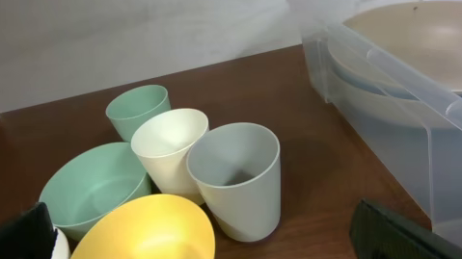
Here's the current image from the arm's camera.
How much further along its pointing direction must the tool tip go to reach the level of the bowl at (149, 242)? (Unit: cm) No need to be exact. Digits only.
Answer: 13
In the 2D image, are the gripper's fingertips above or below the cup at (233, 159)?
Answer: below
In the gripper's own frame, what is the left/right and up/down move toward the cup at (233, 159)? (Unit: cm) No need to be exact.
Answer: right by 3, down by 10
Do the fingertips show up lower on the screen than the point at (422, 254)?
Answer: no
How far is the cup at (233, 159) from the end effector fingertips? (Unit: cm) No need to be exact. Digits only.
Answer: 20
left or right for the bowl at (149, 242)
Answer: left
